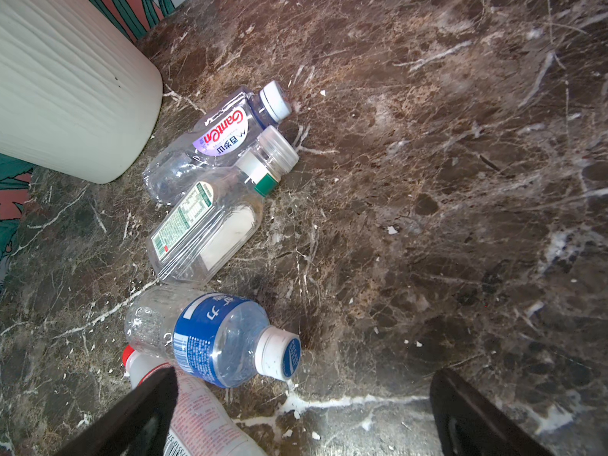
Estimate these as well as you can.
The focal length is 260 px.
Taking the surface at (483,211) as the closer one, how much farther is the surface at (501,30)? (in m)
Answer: 0.027 metres
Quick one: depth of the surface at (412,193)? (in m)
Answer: 0.204 metres
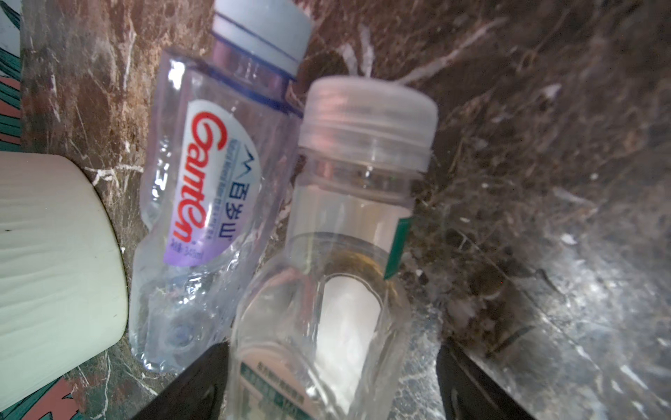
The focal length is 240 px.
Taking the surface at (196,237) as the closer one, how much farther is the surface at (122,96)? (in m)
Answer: 0.098 metres
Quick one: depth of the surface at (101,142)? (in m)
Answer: 0.216 metres
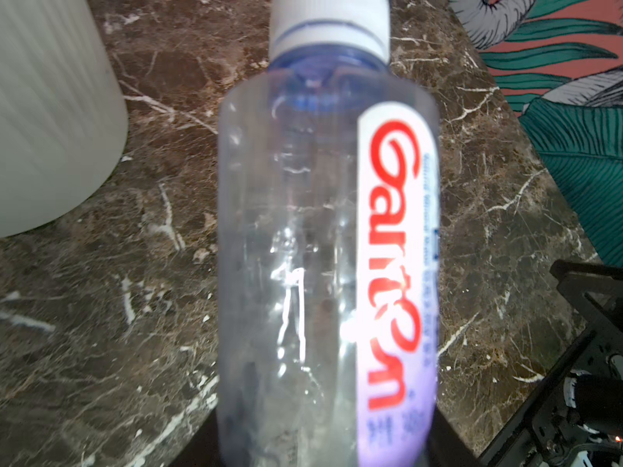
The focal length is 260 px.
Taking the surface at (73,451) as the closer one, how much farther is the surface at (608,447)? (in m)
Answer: 0.118 metres
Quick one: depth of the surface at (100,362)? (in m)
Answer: 0.236 metres
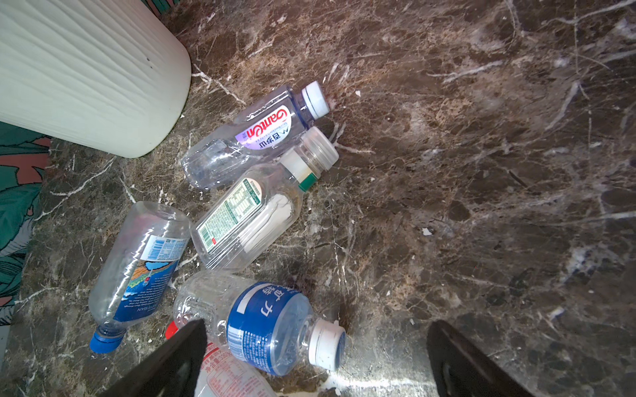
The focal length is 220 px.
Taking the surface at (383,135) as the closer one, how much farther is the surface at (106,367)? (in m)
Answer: 0.093 metres
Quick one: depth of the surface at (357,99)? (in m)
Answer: 0.249 metres
